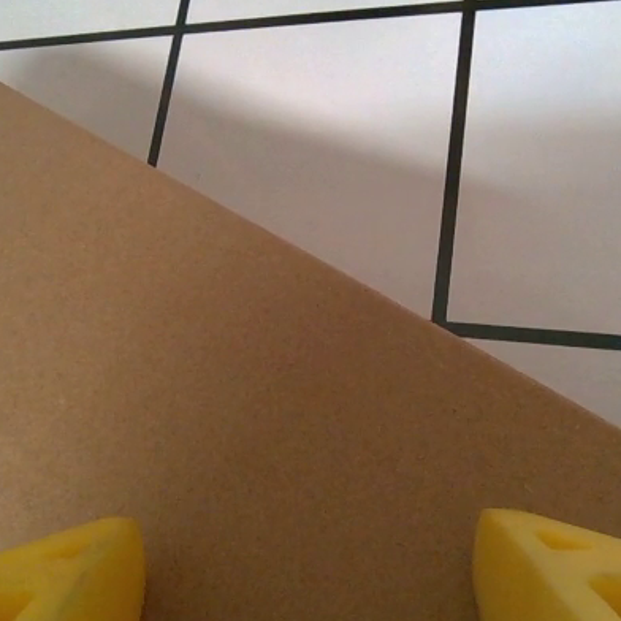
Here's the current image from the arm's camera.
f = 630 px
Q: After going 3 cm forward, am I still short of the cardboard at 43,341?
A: Yes.
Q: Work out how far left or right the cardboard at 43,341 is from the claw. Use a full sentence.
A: To line the gripper up with the cardboard at 43,341, it needs to move 5.3 cm left.
